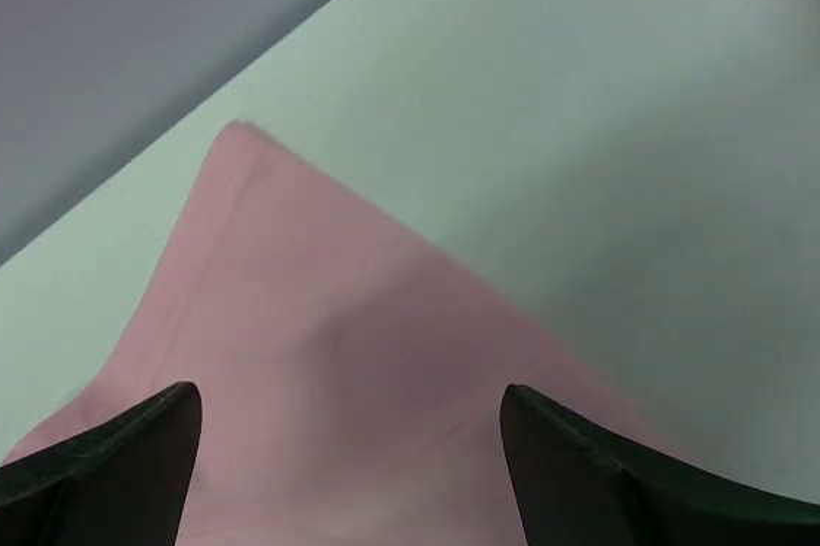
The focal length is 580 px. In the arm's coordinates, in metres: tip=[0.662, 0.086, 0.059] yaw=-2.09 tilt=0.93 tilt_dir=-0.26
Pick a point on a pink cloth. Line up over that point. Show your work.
Pink cloth: at (350, 536)
Spot straight below the gripper: (381, 374)
Error right in the picture ≈ -0.011 m
Error up in the picture ≈ -0.055 m
Picture right, in the arm's axes = (cos(yaw), sin(yaw)) = (cos(-2.09), sin(-2.09)) = (-0.496, -0.868)
Picture up, in the arm's axes = (-sin(yaw), cos(yaw)) = (0.868, -0.496)
Move = error right × picture right + error up × picture up = -0.011 × (-0.496, -0.868) + (-0.055) × (0.868, -0.496) = (-0.042, 0.037) m
New position = tip + move = (0.662, 0.086) + (-0.042, 0.037) = (0.620, 0.123) m
Distance to move = √((-0.042)² + 0.037²) = 0.056 m
Lined up to begin with (within 0.02 m)? 0.056 ≥ 0.02, so no
